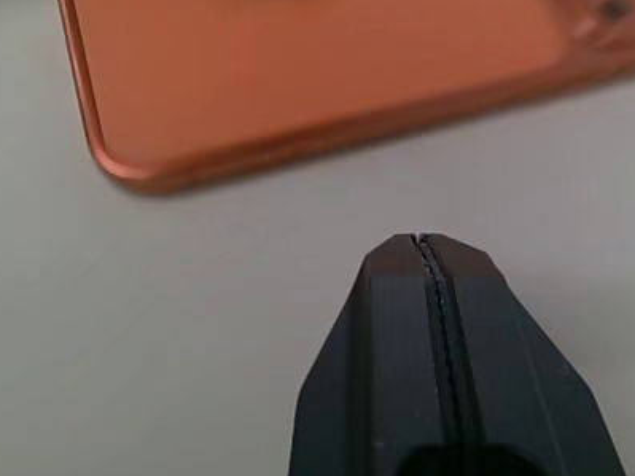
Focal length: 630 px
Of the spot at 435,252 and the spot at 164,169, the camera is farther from the spot at 164,169.
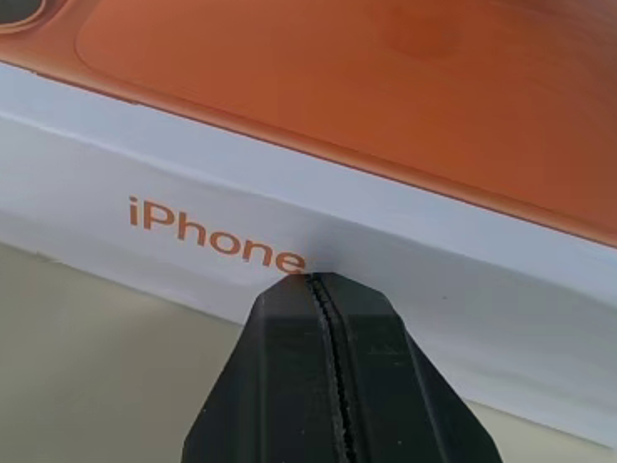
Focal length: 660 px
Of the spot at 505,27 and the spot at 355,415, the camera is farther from the spot at 505,27.
